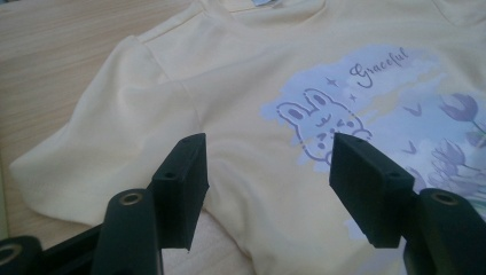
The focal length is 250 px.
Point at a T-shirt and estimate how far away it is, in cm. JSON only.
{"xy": [281, 73], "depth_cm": 24.4}
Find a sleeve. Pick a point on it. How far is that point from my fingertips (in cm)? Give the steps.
Where the fingertips would meet: at (264, 154), depth ~ 11.4 cm
Sleeve: at (100, 157), depth ~ 18.9 cm
Ahead = object depth - fingertip depth = 18.9 - 11.4 = 7.5 cm
Right of the fingertips ~ -11.9 cm
Down from the fingertips ~ 0.8 cm
Straight-line distance = sqrt(ahead**2 + right**2 + down**2) = sqrt(7.5**2 + (-11.9)**2 + 0.8**2) = 14.1 cm
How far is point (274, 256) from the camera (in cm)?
16.0
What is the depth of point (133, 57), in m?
0.24
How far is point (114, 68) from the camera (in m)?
0.24
